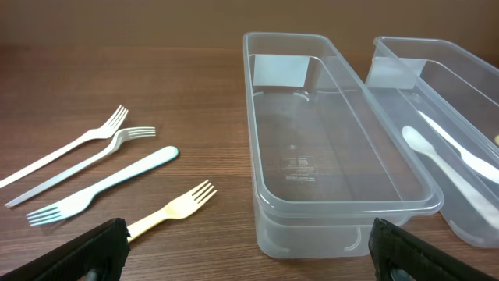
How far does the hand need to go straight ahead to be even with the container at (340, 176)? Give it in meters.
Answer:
Estimated 0.191 meters.
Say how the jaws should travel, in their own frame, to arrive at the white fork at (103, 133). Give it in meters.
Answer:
Move 0.198 meters left, 0.066 meters down and 0.237 meters forward.
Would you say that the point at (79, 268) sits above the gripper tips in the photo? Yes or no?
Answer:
No.
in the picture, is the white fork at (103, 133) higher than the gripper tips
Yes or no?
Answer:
Yes.
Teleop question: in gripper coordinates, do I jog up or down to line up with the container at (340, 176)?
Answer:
For pointing at the container at (340, 176), the required vertical shift in the gripper's own frame is down.
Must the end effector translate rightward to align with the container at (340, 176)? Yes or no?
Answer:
Yes
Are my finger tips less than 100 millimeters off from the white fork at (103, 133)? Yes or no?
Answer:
No
